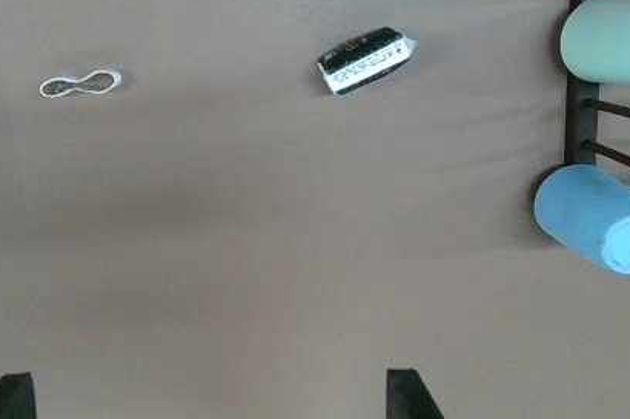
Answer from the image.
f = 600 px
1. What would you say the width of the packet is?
Approximately 0.040 m
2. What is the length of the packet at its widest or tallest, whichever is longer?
Approximately 0.082 m
